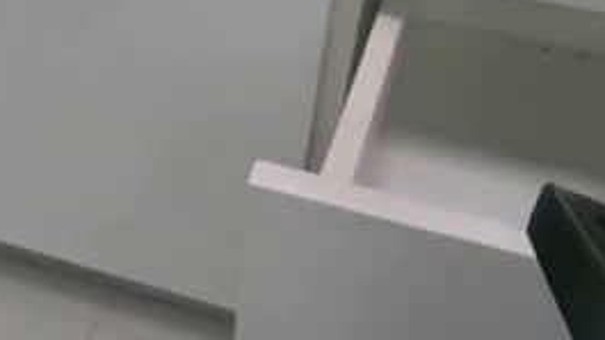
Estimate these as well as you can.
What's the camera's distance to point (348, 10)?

about 0.549 metres

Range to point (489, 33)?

about 0.772 metres

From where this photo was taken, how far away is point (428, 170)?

about 0.642 metres

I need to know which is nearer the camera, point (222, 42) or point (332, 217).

point (332, 217)

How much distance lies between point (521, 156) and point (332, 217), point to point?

about 0.342 metres

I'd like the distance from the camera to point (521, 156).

about 0.666 metres

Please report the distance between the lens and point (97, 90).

about 0.646 metres

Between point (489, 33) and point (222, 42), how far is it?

about 0.305 metres

